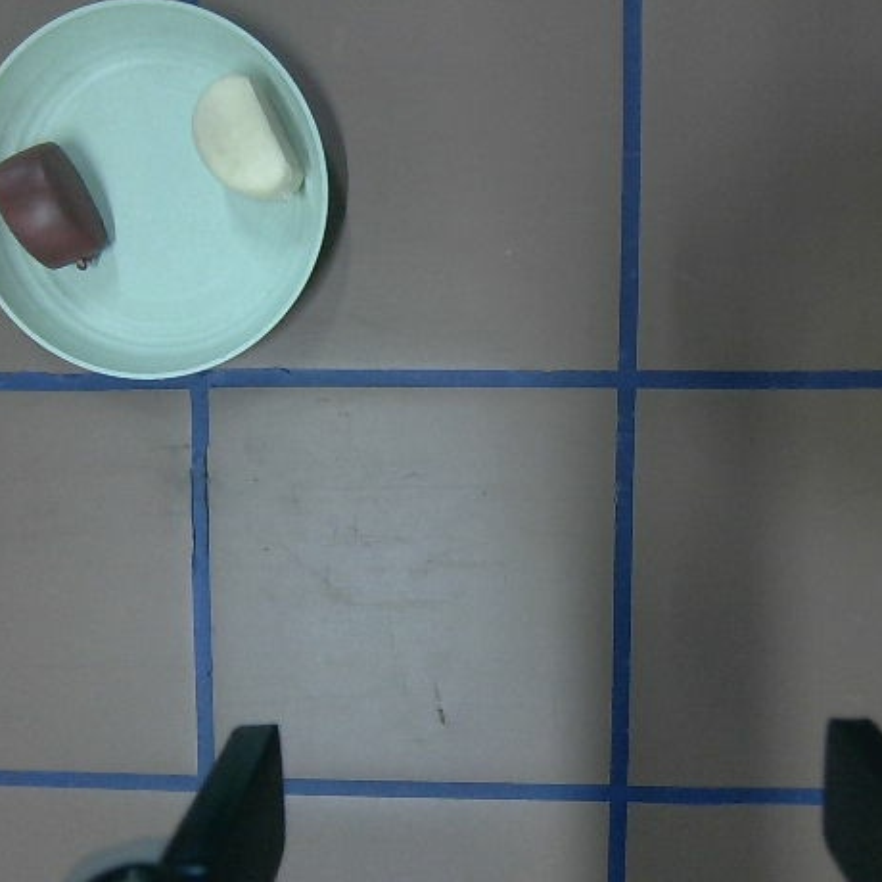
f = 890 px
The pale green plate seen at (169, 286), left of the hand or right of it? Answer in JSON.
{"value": "left"}
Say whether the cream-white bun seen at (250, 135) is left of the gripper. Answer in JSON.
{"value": true}
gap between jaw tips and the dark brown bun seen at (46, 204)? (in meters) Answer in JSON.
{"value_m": 0.415}
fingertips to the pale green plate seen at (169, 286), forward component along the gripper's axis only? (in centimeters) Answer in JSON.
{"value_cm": 34.7}
